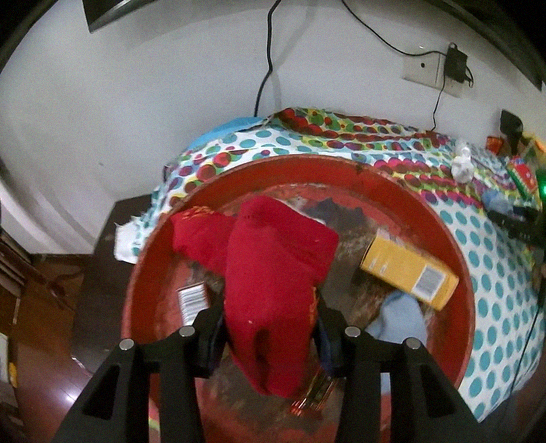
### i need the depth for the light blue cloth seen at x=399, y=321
0.122 m

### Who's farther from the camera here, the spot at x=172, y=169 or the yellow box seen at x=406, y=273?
the spot at x=172, y=169

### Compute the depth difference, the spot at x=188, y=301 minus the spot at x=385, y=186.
-0.052 m

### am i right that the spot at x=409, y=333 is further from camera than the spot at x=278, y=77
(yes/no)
no

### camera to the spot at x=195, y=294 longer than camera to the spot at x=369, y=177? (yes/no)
no

